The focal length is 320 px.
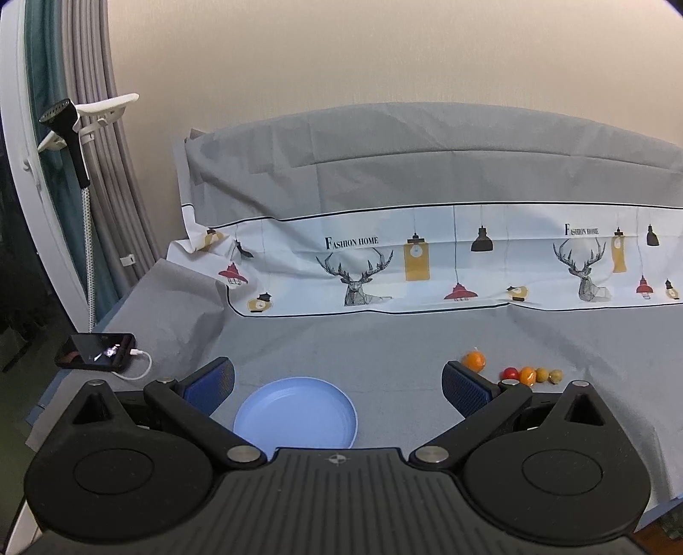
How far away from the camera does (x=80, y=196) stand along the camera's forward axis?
2.247 ft

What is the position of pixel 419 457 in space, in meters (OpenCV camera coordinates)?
(0.017, 0.034, 0.057)

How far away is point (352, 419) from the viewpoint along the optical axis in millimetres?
461

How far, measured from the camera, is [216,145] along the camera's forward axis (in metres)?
0.729

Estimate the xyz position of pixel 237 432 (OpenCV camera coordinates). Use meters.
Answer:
(-0.159, 0.228, 0.449)

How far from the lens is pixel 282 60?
0.701m

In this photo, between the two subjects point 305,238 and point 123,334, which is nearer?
point 123,334

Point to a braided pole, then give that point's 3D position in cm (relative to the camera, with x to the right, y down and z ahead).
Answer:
[88,222], at (-68.2, -17.7, 66.1)

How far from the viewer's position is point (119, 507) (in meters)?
0.034

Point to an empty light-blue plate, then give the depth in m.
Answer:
[296,411], 0.499 m

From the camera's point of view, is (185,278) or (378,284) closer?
(185,278)

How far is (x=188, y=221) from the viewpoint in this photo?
2.065 ft

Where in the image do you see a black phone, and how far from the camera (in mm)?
[96,351], 404 mm

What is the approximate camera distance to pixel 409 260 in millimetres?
762

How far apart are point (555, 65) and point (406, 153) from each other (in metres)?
0.553

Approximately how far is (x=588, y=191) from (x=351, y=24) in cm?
75.2

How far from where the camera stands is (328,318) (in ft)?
2.306

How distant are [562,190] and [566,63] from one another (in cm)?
40.2

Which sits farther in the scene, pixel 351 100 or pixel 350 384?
pixel 351 100

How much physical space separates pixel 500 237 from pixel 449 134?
0.272 meters
